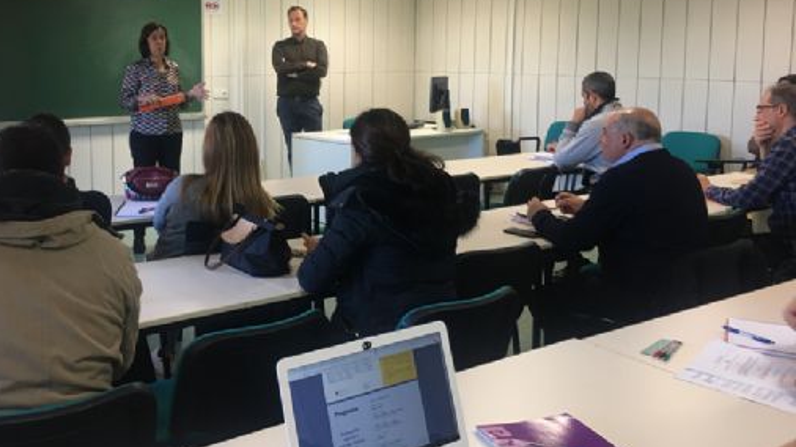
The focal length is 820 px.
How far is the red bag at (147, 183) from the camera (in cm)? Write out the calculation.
Edges: (123, 174), (177, 174)
Actual size ≈ 27.7 cm
Size in the image = 177 − 123 = 54 px
Distance = focal length × actual size / size in the image = 820 × 27.7 / 54 = 420.6 cm
